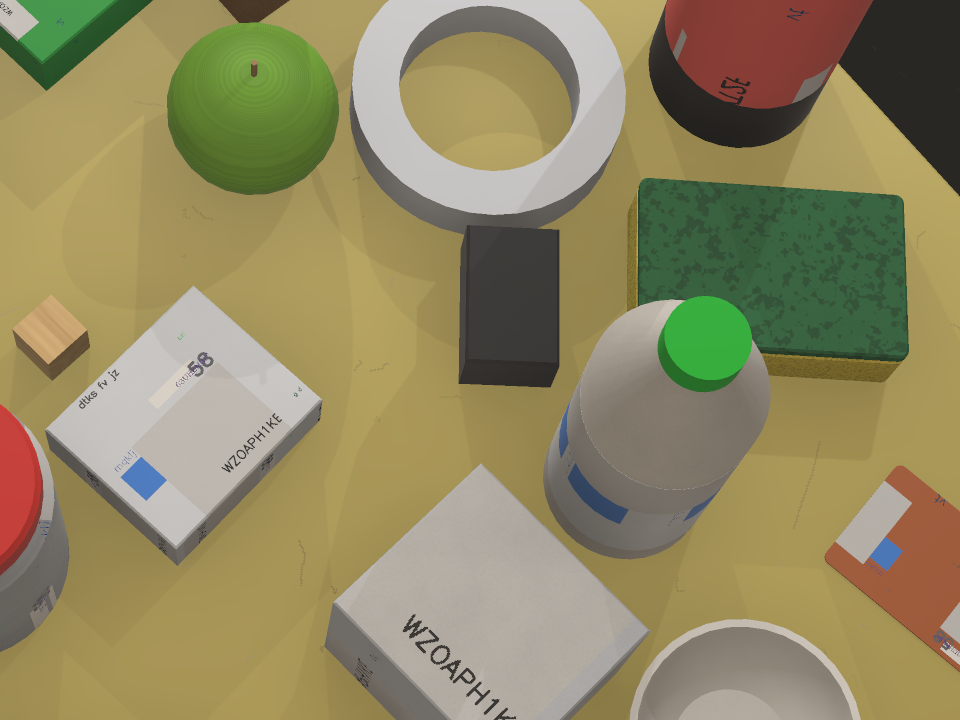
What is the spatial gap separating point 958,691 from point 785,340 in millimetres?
157

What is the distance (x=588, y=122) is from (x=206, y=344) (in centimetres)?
18.7

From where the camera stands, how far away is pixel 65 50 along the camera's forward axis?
94.7 cm

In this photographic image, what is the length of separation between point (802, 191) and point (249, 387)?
24.2 centimetres

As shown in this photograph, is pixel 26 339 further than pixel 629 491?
Yes

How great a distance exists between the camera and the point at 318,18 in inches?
38.87

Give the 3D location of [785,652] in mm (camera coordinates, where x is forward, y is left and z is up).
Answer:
(894, -119, -114)

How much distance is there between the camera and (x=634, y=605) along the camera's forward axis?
918mm

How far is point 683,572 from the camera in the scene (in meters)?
0.924

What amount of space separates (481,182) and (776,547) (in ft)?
0.628

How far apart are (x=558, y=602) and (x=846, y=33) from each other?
0.839ft

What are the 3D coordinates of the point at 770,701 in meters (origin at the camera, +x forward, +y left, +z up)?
(0.905, -0.115, -0.135)

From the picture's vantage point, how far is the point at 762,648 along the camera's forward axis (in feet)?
2.942

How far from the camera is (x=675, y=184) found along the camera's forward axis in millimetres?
942

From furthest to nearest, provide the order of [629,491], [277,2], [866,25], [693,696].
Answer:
[866,25] → [277,2] → [693,696] → [629,491]

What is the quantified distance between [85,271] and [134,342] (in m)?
0.037

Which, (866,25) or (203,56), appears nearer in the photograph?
(203,56)

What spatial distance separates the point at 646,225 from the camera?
935 millimetres

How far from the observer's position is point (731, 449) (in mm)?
809

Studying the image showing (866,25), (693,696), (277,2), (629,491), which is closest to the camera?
(629,491)

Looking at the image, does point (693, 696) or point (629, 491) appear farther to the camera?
point (693, 696)

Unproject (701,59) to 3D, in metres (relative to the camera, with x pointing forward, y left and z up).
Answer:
(0.933, -0.090, 0.122)

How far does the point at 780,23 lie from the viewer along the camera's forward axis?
0.880 m
